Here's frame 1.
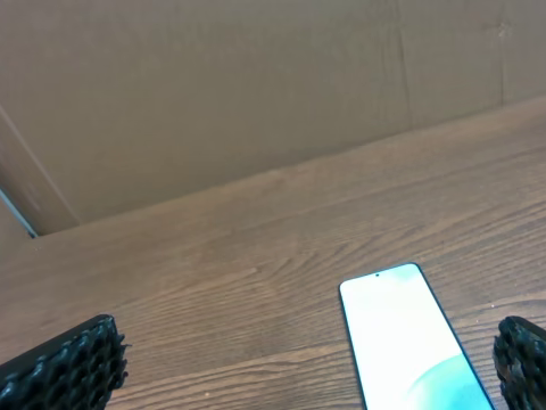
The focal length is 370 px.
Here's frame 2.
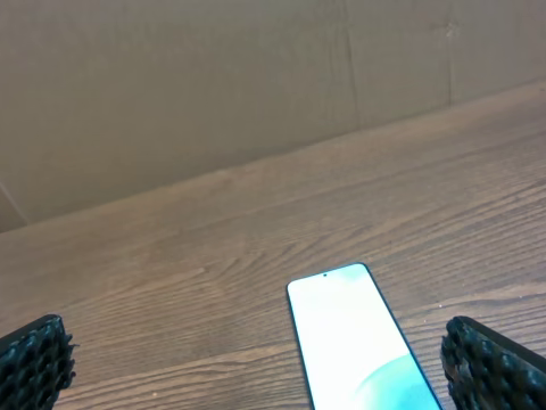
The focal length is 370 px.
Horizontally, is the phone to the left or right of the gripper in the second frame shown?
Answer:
right
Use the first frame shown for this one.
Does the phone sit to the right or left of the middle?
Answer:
right
